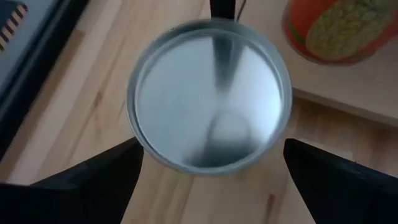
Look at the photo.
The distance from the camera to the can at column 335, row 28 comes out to 10 cm.
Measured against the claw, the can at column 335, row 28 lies right.
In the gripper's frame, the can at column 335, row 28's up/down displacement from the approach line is 6 cm up.
